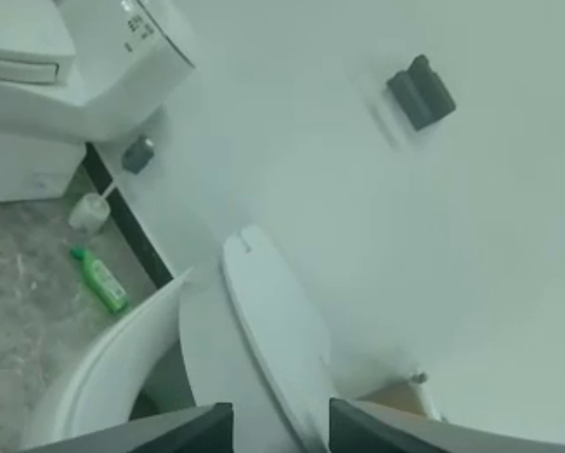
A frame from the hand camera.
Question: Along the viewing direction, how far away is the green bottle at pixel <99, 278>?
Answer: 66.5 centimeters

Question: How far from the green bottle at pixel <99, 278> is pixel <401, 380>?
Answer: 105.8 centimeters

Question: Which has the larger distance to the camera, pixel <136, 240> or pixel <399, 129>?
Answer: pixel <136, 240>

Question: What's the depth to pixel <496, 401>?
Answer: 73.6 centimeters

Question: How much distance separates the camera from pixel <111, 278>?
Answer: 70.4 centimeters

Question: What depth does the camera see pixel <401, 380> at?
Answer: 78.1 centimeters

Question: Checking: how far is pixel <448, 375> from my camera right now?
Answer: 76.5 centimeters

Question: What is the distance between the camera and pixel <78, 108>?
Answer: 47.9 centimeters

